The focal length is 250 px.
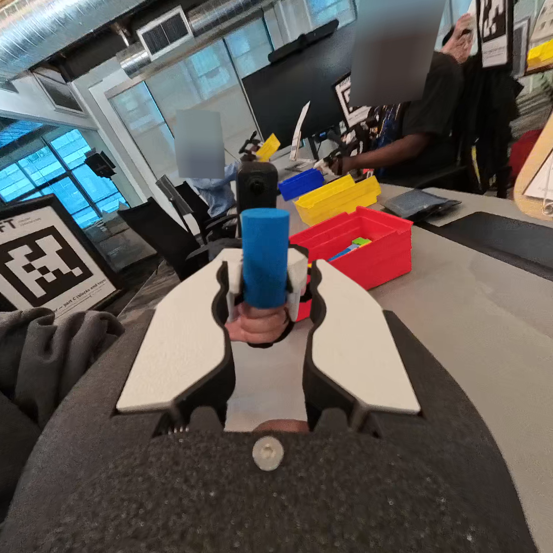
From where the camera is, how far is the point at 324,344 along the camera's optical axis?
7.8 cm

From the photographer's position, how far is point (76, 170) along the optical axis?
432.1 centimetres

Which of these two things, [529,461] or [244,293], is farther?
[529,461]

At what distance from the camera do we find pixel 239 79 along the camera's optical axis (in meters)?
4.325

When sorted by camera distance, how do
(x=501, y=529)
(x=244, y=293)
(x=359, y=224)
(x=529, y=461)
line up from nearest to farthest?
1. (x=501, y=529)
2. (x=244, y=293)
3. (x=529, y=461)
4. (x=359, y=224)

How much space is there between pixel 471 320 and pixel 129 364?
16.79 inches

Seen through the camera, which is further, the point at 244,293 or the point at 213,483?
the point at 244,293

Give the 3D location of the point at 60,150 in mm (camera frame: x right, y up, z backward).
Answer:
(-3628, 2104, -4138)

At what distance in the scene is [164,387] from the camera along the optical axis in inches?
2.52

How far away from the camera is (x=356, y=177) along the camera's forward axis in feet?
4.646

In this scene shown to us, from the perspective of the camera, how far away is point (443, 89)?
102.5cm

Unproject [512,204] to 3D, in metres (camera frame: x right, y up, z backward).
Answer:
(0.516, 0.156, -0.560)

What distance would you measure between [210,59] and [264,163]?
17.470 ft

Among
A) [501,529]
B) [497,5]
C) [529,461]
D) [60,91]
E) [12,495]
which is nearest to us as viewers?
[501,529]

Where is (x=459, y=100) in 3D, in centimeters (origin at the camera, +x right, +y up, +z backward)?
(79.7, 76.3, -111.6)

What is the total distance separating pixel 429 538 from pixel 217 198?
2.435 metres

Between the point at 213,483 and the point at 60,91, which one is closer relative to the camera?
the point at 213,483

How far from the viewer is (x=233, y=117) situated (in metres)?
4.529

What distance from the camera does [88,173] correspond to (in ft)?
14.592

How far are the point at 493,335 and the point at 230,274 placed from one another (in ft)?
1.164

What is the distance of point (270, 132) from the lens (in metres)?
3.547

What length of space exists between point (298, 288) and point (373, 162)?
3.927 feet

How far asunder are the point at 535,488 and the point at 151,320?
1.050ft
